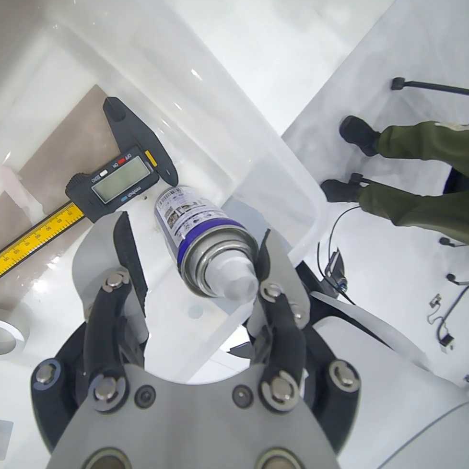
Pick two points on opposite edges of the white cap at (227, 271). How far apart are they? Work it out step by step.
Physical size ≈ 2.5 cm
Opposite edges: (216, 255), (249, 301)
Apparent size = √((249 - 216)² + (301 - 255)²) = 57 px
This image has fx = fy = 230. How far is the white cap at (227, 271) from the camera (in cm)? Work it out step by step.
Distance = focal length × physical size / apparent size = 230 × 2.5 / 57 = 10.1 cm
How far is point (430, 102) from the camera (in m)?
1.122
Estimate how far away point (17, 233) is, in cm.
16.9
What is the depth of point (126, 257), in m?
0.106
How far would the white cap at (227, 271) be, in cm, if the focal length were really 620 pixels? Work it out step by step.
Distance = focal length × physical size / apparent size = 620 × 2.5 / 57 = 27.2 cm
